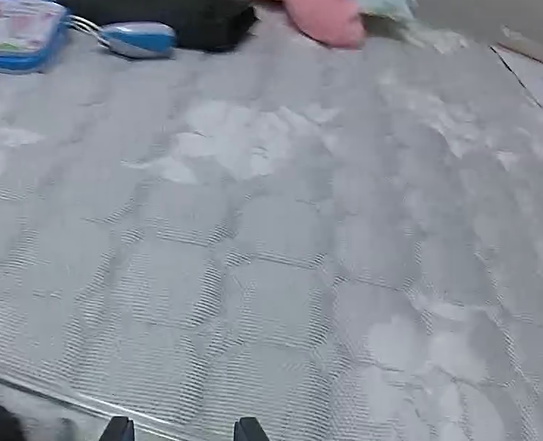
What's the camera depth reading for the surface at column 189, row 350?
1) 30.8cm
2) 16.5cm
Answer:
1)
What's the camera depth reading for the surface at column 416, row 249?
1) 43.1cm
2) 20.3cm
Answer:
1)
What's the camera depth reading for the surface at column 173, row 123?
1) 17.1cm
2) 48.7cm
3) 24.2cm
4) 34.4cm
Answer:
2)
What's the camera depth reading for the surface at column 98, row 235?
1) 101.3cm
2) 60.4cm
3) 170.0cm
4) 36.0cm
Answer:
4)
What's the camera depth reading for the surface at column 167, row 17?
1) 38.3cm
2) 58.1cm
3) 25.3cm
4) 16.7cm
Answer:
2)
